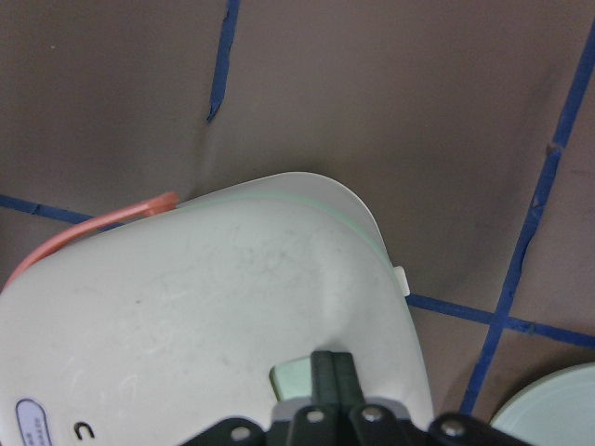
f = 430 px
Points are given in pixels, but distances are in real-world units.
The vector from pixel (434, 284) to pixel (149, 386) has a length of 9.2 inches.
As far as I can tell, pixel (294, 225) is 6.1 inches from the camera.
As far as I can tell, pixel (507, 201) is 12.3 inches from the camera.
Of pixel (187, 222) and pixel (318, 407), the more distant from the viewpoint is pixel (187, 222).
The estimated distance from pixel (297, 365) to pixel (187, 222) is 2.6 inches.
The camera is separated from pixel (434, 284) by 13.1 inches.
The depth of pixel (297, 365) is 6.1 inches.
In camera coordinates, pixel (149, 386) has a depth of 6.4 inches.
